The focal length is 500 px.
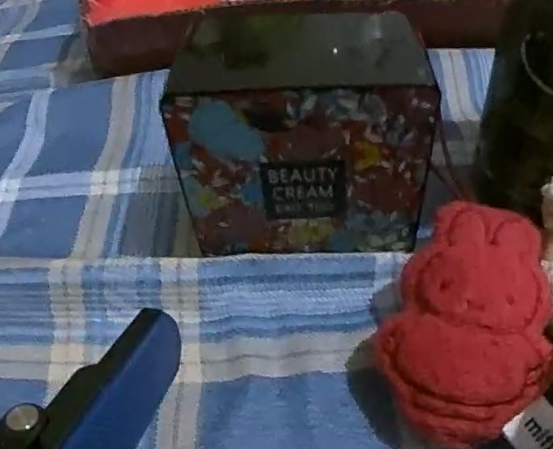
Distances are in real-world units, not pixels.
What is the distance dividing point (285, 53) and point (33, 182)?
0.130 m

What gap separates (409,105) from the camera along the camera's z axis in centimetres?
11.3

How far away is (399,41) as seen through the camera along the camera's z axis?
0.123 metres

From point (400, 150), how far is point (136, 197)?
0.104 m

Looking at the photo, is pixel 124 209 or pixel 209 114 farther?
pixel 124 209

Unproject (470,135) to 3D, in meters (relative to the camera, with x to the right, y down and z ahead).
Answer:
(0.080, -0.037, 0.194)

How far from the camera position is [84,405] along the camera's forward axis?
0.079 metres

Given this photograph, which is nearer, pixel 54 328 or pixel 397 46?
pixel 397 46

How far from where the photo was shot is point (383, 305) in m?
0.146

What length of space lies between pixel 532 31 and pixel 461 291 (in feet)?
0.249

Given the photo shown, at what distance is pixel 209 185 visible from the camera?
0.135 m

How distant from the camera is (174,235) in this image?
0.563 feet

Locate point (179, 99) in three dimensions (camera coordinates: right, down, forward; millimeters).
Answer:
(-24, -29, 115)

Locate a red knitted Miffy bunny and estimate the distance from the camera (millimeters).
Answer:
(468, 325), 111 millimeters

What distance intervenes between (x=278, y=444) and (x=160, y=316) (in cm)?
4.7

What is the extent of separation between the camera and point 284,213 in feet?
0.467

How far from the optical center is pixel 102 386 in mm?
85

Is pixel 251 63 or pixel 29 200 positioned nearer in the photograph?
pixel 251 63
